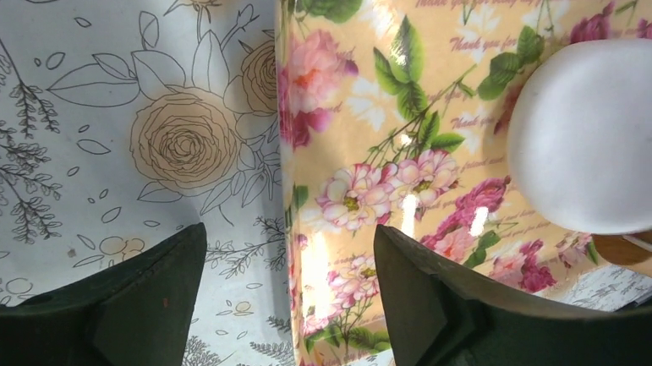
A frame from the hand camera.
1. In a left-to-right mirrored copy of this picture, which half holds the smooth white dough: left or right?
left
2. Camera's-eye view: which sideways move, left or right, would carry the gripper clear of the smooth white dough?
left
